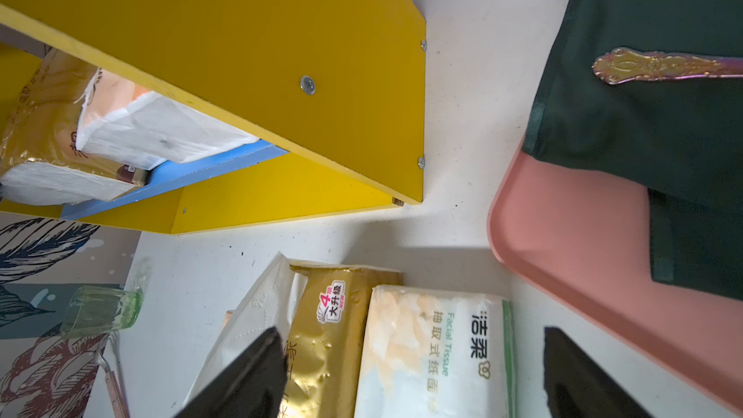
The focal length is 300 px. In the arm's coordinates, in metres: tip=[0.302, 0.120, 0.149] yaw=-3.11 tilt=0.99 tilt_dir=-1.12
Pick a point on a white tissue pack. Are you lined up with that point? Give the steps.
White tissue pack: pixel (436, 390)
Where the gripper would land if it went straight down: (498, 329)
Offset right in the image ≈ -0.034 m
Offset up in the image ≈ -0.029 m
Image right, in the arm's axes = (cos(yaw), sin(yaw)) = (cos(-3.11), sin(-3.11)) = (-1.000, -0.032)
Image up, in the arm's axes = (-sin(yaw), cos(yaw)) = (0.032, -1.000)
Move = offset right × image right + offset up × image up = -0.034 × (-1.000, -0.032) + (-0.029) × (0.032, -1.000) = (0.033, 0.030) m
Goal = tip + move = (0.302, 0.120) + (0.033, 0.030) = (0.335, 0.150) m
Distance to move = √(0.033² + 0.030²) = 0.045 m
Lined up (within 0.02 m)? 0.045 ≥ 0.02, so no
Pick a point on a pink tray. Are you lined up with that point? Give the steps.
Pink tray: pixel (567, 219)
Where the gripper would land if it went straight down: (498, 329)
Offset right in the image ≈ 0.042 m
Offset up in the image ≈ 0.063 m
Image right, in the arm's axes = (cos(yaw), sin(yaw)) = (cos(-3.11), sin(-3.11)) = (-1.000, -0.032)
Image up, in the arm's axes = (-sin(yaw), cos(yaw)) = (0.032, -1.000)
Move = offset right × image right + offset up × image up = 0.042 × (-1.000, -0.032) + 0.063 × (0.032, -1.000) = (-0.040, -0.064) m
Goal = tip + move = (0.302, 0.120) + (-0.040, -0.064) = (0.262, 0.056) m
Distance to move = √((-0.040)² + (-0.064)²) = 0.075 m
Lined up (within 0.02 m)? 0.075 ≥ 0.02, so no
